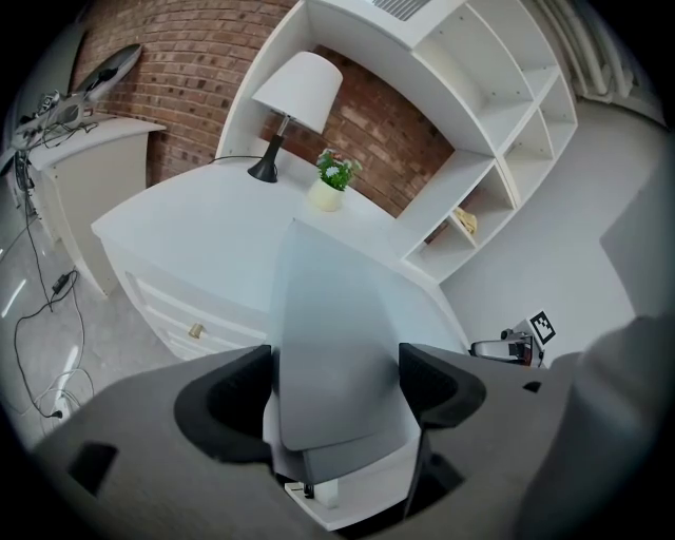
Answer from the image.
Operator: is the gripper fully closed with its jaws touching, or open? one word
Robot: open
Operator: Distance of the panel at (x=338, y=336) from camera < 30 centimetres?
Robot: yes
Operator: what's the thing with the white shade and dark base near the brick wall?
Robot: a table lamp
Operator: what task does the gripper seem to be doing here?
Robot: handling a pale, flat-sided object at a white desk
